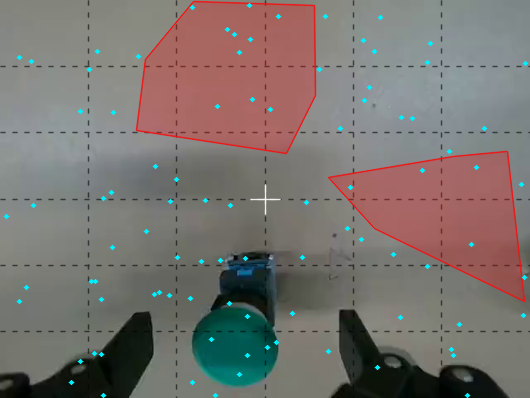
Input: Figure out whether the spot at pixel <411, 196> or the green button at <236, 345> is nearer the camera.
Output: Looks like the green button at <236, 345>.
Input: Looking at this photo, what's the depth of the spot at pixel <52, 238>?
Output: 0.219 metres.
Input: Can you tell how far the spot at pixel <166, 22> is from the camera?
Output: The camera is 0.187 metres from the spot at pixel <166, 22>.
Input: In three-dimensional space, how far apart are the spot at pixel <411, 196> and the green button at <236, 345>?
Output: Around 0.133 metres, point to point.
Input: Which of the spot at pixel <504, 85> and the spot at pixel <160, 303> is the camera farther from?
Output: The spot at pixel <160, 303> is the more distant one.
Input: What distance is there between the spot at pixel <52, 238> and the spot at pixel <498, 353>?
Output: roughly 0.309 metres
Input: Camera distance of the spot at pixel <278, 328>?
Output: Estimated at 0.218 metres.
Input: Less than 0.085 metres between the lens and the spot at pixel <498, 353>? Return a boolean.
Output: False
